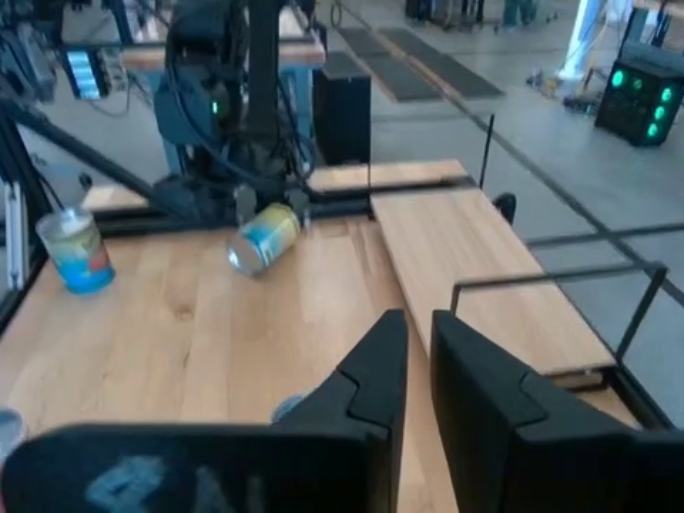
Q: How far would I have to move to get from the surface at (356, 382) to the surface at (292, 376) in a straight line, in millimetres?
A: 488
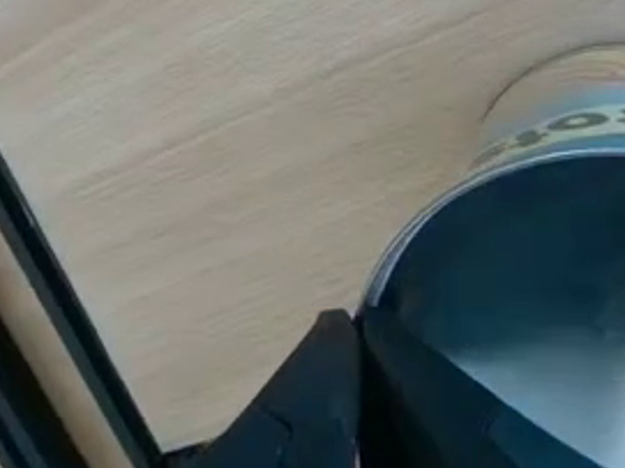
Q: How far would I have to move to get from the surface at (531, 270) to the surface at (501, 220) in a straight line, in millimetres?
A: 10
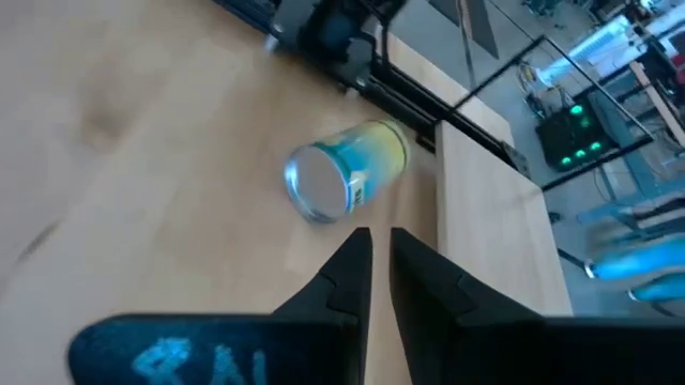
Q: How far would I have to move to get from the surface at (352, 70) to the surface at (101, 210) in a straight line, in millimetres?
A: 292
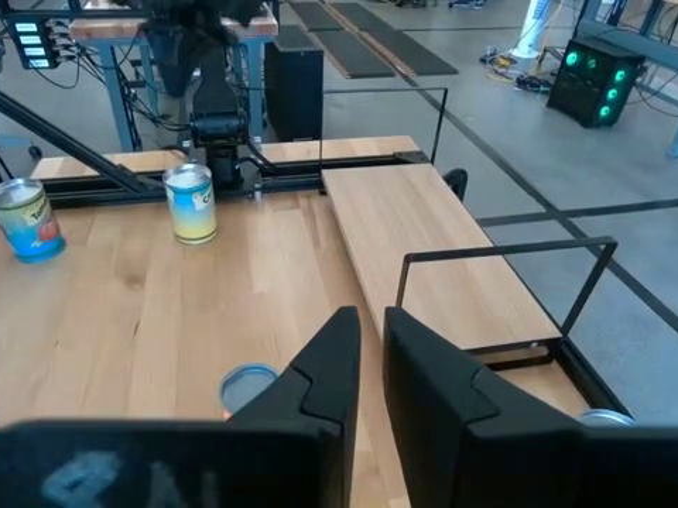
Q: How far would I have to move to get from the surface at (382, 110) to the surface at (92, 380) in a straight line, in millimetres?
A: 3255
